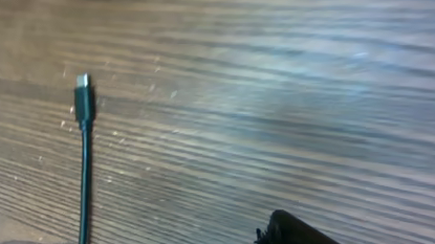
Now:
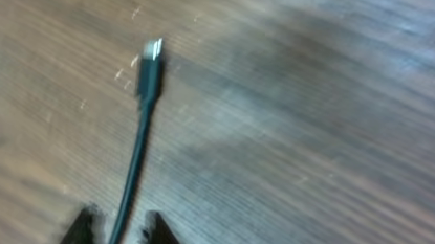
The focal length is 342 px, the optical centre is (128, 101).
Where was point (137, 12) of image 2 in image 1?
[66, 71]
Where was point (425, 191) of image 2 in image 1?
[292, 131]
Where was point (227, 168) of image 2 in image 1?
[159, 165]
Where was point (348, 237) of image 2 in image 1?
[259, 187]
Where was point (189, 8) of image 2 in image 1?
[100, 57]
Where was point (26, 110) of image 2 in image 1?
out of view
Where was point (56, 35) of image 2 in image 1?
[10, 106]
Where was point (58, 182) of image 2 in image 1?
[33, 231]
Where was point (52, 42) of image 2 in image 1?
[8, 112]
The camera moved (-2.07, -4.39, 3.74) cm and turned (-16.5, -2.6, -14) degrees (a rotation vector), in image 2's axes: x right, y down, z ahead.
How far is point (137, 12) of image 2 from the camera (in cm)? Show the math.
In image 1: (66, 71)
Lens distortion: small
With the camera's turn undone = (66, 71) rotated by (16.5, 2.6, 14) degrees = (100, -46)
Disparity in y = -46 - 12 = -58 px
Pixels from centre = -46 - 101 = -147 px
Depth = (focal length × move down - pixels from centre × move ahead) / disparity = (342 × (-4.39) - (-147) × 3.74) / (-58) = (-1501.38 - (-549.78)) / (-58) = -951.6 / (-58) = 16.4 cm
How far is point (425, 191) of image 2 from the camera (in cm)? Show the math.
In image 1: (292, 131)
Lens distortion: small
With the camera's turn undone = (292, 131) rotated by (16.5, 2.6, 14) degrees = (311, 74)
Disparity in y = 74 - 191 = -117 px
Pixels from centre = 74 - 101 = -27 px
Depth = (focal length × move down - pixels from centre × move ahead) / disparity = (342 × (-4.39) - (-27) × 3.74) / (-117) = (-1501.38 - (-100.98)) / (-117) = -1400.4 / (-117) = 12.0 cm
